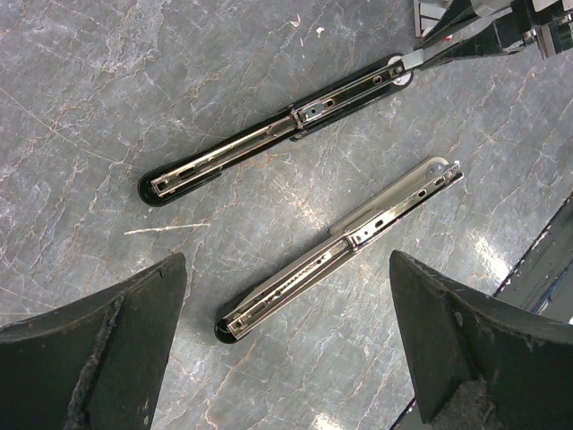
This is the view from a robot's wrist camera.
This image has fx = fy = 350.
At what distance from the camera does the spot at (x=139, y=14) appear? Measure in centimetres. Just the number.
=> 28.4
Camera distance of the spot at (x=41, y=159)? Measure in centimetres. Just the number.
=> 26.7
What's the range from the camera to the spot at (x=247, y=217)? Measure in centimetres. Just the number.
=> 31.8
